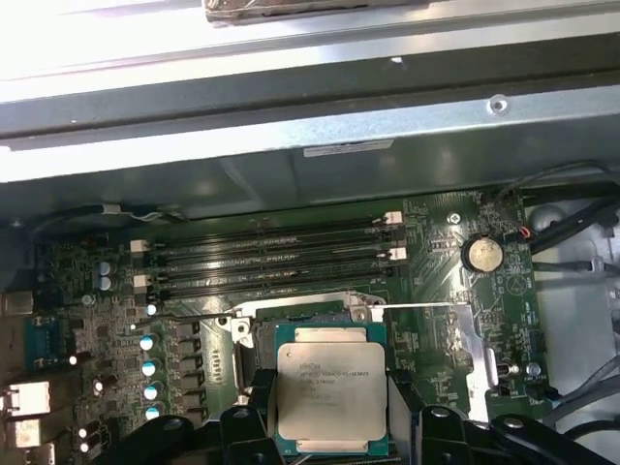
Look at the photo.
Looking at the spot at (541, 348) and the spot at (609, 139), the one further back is the spot at (541, 348).
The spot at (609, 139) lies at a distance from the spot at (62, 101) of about 18.9 cm.
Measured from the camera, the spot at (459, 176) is 20.0 cm away.
